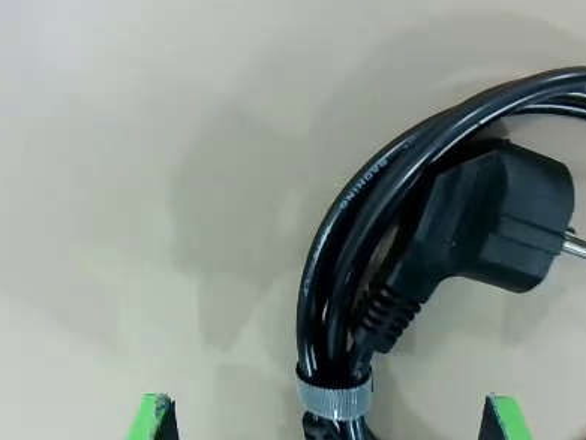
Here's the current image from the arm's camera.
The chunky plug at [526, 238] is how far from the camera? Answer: It's 0.118 m away.
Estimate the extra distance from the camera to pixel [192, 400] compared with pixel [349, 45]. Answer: Approximately 0.028 m.
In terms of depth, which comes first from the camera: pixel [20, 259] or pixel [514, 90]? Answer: Pixel [514, 90], I think.
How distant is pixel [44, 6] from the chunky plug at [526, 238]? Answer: It comes to 0.144 m.
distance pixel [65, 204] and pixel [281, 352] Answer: ~0.080 m
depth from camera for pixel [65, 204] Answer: The camera is 0.152 m from pixel [65, 204].
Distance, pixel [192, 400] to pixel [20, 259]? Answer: About 0.072 m apart.
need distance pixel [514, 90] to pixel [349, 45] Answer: Roughly 0.044 m in a straight line.
